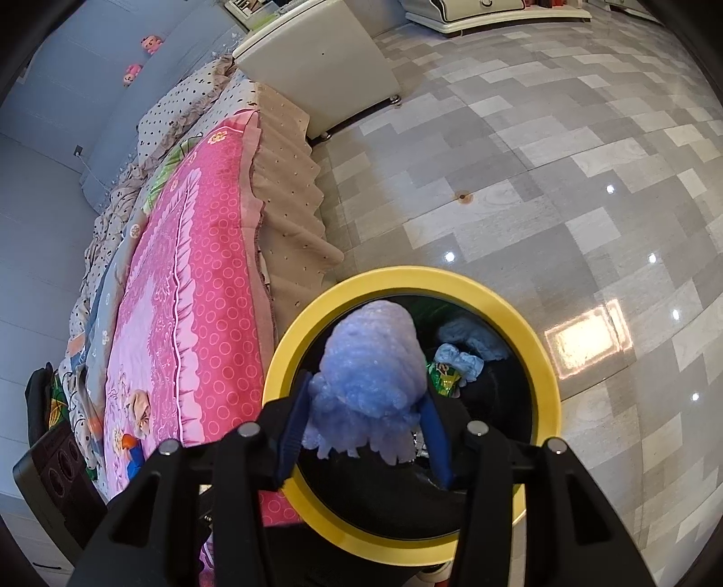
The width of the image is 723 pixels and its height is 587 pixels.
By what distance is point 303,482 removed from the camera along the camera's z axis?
239mm

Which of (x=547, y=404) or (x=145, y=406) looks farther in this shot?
(x=145, y=406)

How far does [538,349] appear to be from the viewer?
168mm

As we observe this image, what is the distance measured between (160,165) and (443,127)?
1.48 meters

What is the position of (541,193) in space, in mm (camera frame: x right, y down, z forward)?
(500, -319, 607)

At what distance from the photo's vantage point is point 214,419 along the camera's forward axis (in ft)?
0.84

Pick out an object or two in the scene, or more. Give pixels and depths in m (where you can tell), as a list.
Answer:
- fluffy blue wad (371,352)
- green wrapper (445,375): 0.392 m

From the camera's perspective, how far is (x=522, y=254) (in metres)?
0.61

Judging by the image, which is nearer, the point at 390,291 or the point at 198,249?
the point at 390,291

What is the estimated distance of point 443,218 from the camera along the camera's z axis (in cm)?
73.2

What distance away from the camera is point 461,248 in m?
0.69

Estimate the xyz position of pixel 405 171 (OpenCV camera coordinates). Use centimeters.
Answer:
(14.5, -45.3, 83.6)

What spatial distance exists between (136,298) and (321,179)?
31.28 inches

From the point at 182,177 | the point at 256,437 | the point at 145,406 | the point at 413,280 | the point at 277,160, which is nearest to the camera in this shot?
the point at 256,437

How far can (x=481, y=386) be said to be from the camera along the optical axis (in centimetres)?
39.2

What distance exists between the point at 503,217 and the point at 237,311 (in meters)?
0.68

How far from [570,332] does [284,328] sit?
60.9 centimetres

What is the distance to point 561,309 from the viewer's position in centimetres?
53.1
